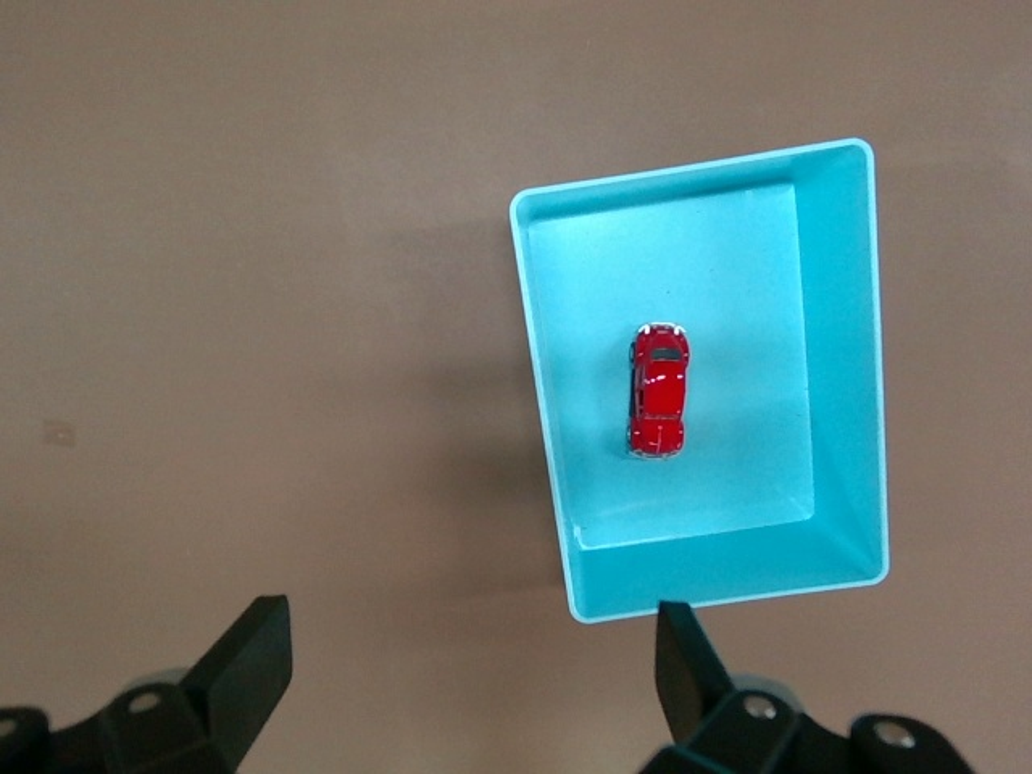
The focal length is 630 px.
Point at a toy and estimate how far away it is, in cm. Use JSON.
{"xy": [658, 392], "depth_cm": 50.0}
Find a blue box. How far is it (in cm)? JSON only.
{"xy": [848, 371], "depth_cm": 46.6}
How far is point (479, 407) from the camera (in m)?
0.542
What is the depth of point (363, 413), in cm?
54.4
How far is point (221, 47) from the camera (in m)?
0.491
